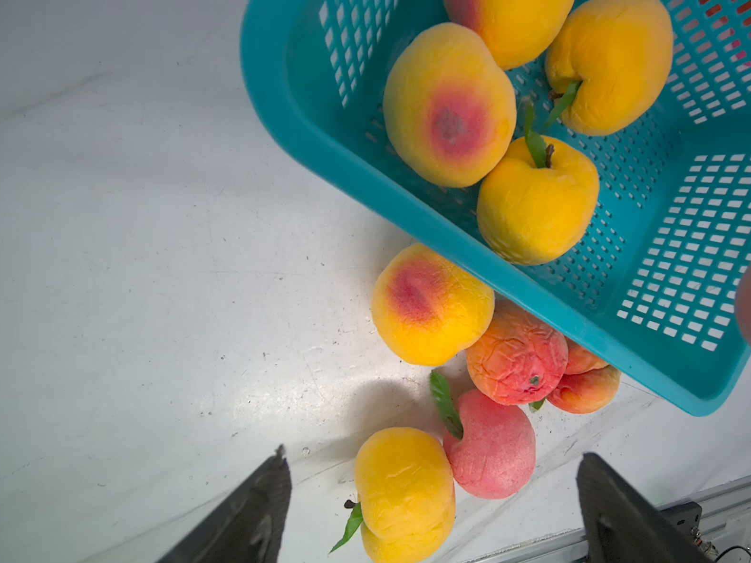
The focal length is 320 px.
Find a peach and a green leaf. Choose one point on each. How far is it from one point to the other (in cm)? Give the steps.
Peach: at (450, 96), depth ≈ 15.5 cm
Green leaf: at (438, 381), depth ≈ 26.2 cm
Offset in the image plane ≈ 16.0 cm
Depth offset = 26.2 − 15.5 = 10.7 cm
Distance = √(offset in the image plane² + depth offset²) = √(16.0² + 10.7²) = 19.2 cm
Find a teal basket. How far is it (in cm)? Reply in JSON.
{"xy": [723, 169], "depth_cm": 28.3}
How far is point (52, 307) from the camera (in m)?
0.175
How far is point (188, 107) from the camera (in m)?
0.179
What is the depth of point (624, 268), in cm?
30.7
